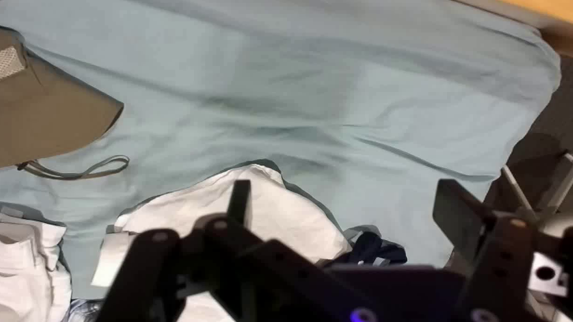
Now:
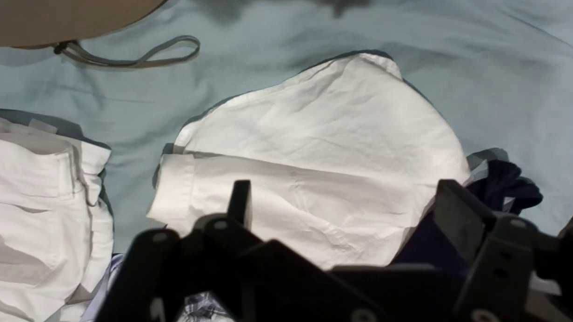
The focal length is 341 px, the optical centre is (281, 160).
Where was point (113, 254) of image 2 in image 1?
[71, 300]
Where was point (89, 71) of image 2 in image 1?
[45, 179]
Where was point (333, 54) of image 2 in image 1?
[231, 166]
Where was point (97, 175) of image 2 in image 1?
[55, 246]
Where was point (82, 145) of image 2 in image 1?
[42, 225]
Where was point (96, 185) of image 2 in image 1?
[53, 255]
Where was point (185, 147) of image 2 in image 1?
[123, 227]
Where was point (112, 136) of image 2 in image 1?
[66, 219]
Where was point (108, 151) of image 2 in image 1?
[64, 228]
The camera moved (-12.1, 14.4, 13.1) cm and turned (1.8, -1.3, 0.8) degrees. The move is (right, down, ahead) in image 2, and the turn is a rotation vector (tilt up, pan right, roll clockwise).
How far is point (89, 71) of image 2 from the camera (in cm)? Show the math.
Match in image 1: (45, 179)
Lens distortion: small
Corrected for the turn = (45, 179) rotated by (-1.8, 1.3, -0.8) degrees = (56, 193)
Parallax in y = 193 - 71 = 122 px
Pixels from centre = 193 - 160 = 33 px
Depth = (focal length * move down - pixels from centre * move ahead) / parallax = (341 * 14.4 - 33 * 13.1) / 122 = (4910.4 - 432.3) / 122 = 4478.1 / 122 = 36.7 cm
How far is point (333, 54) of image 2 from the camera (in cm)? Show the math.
Match in image 1: (231, 166)
Lens distortion: small
Corrected for the turn = (231, 166) rotated by (-1.8, 1.3, -0.8) degrees = (239, 177)
Parallax in y = 177 - 54 = 123 px
Pixels from centre = 177 - 160 = 17 px
Depth = (focal length * move down - pixels from centre * move ahead) / parallax = (341 * 14.4 - 17 * 13.1) / 123 = (4910.4 - 222.7) / 123 = 4687.7 / 123 = 38.1 cm
